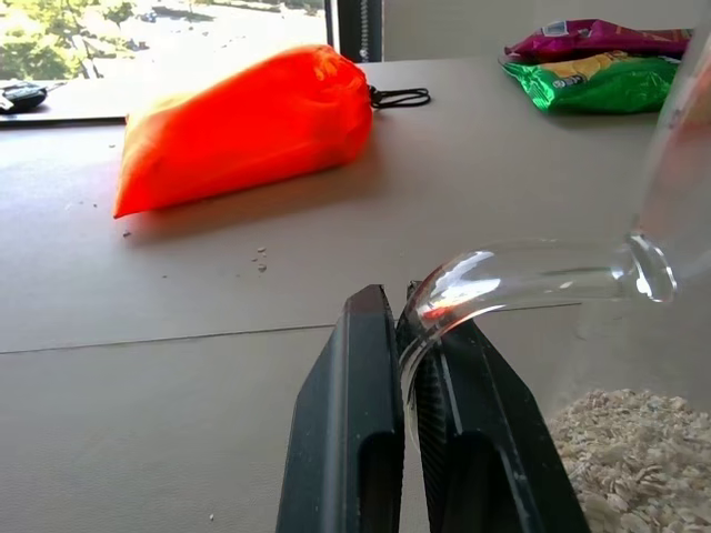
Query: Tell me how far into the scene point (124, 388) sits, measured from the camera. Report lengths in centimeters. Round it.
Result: 16 cm, roughly.
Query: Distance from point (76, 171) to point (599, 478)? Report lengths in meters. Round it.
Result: I get 0.34 m.
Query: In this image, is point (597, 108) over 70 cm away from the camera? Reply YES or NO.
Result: NO
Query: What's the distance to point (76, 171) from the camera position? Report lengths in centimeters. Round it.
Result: Depth: 30 cm.
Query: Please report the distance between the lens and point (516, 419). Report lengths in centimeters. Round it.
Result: Point (516, 419) sits about 6 cm away.
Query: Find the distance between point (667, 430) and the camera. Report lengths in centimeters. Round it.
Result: Depth: 13 cm.
